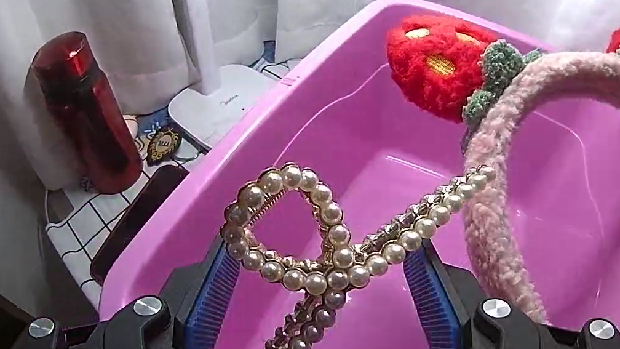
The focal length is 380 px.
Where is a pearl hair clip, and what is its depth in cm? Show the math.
Location: (344, 264)
Opposite edges: (254, 181), (358, 288)
Apparent size = √((358 − 254)² + (288 − 181)²) = 149 px
True size ≈ 3.9 cm
Depth = focal length × true size / apparent size = 380 × 3.9 / 149 = 9.9 cm
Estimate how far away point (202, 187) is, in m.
0.18
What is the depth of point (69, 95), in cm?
30.0
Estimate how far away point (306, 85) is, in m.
0.25
